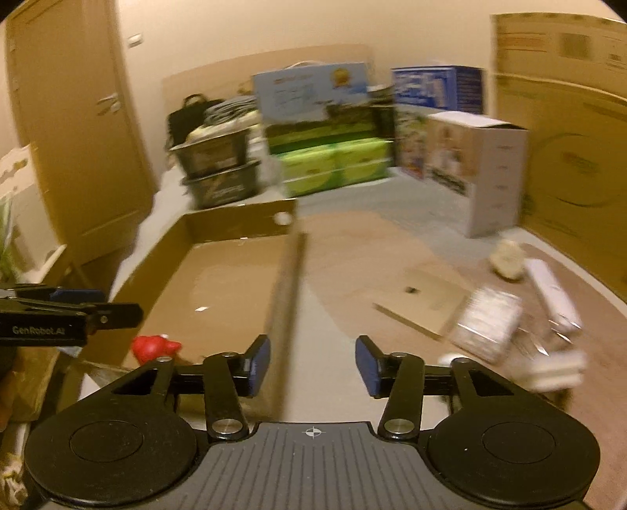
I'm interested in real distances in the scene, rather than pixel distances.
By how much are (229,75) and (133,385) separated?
1.788 meters

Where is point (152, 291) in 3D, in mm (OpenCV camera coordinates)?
(-234, 29, 383)

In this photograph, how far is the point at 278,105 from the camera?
579mm

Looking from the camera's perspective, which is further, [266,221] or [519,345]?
[266,221]

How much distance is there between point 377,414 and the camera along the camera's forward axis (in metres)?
0.227

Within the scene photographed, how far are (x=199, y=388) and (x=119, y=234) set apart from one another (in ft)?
6.904

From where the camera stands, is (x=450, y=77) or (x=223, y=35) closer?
(x=450, y=77)

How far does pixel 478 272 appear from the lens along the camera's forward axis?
356 millimetres

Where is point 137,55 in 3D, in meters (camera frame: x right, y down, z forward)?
(-1.038, -1.275, 1.144)

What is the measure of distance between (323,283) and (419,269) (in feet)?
0.435

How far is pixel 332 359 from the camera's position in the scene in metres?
0.283

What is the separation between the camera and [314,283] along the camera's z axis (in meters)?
0.386

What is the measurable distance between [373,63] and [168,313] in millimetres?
1986

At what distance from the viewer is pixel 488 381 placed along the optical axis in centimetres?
7.1

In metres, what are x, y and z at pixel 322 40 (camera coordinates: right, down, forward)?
(0.064, -1.448, 1.427)

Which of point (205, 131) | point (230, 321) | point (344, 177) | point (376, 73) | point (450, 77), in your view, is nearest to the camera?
point (230, 321)

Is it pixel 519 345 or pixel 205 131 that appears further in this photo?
pixel 205 131

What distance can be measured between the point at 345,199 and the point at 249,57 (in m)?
1.398

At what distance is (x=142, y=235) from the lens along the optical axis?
2.114 ft

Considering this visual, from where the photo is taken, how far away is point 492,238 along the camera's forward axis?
0.417m

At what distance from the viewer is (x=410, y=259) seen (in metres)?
0.402

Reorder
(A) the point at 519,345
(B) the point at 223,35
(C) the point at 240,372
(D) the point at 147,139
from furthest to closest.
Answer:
(D) the point at 147,139
(B) the point at 223,35
(A) the point at 519,345
(C) the point at 240,372

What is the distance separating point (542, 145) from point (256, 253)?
1.665 feet
